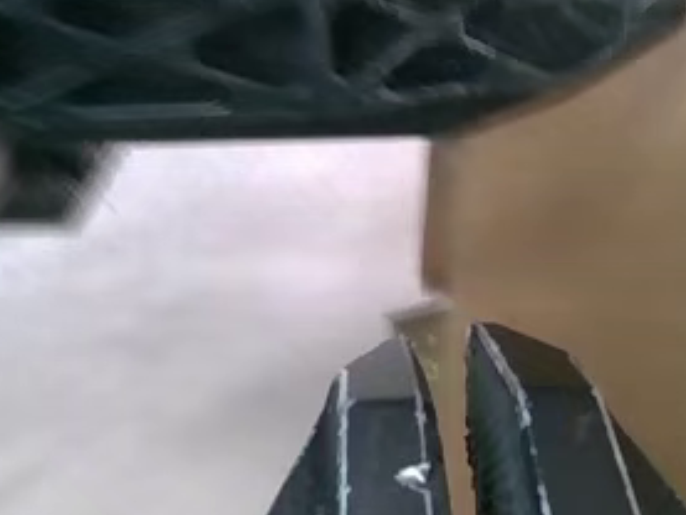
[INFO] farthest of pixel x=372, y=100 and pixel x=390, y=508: Pixel x=372, y=100.
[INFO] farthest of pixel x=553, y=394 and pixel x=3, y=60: Pixel x=3, y=60.
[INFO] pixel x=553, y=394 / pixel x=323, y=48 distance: 5.0 centimeters.
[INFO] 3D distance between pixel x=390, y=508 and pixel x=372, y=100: 5.6 centimeters.
